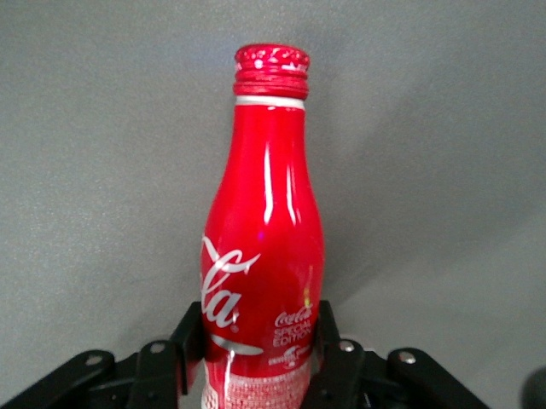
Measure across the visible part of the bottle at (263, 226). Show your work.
Real size: about 4.4 cm
Edge pixels: (205, 226), (322, 226)
Size in the image = 322 - 205 = 117 px
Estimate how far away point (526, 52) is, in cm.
15.2
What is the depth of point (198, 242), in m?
0.160
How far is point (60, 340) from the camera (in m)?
0.166
